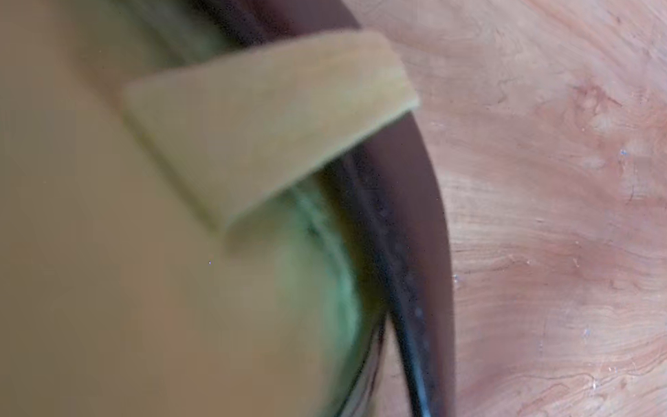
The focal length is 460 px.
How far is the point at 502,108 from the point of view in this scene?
222mm

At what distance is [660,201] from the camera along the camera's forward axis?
1.067ft

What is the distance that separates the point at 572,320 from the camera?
0.272 meters

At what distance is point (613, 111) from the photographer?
0.279 metres

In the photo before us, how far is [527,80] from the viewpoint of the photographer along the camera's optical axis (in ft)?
0.756

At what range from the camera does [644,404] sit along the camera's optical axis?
0.338 m

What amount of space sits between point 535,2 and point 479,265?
0.442ft

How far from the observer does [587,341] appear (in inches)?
11.12

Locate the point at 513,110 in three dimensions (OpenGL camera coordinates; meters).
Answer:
(0.095, 0.048, -0.227)

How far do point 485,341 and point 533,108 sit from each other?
120 mm

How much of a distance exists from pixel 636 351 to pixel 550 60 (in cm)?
23.4

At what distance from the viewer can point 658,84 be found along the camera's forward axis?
308 millimetres

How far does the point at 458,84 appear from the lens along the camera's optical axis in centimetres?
20.6

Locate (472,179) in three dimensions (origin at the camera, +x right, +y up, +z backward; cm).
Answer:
(6.8, 1.3, -21.5)

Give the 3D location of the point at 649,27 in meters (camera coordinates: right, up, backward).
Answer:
(0.230, 0.125, -0.295)

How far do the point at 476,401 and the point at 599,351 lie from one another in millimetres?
129
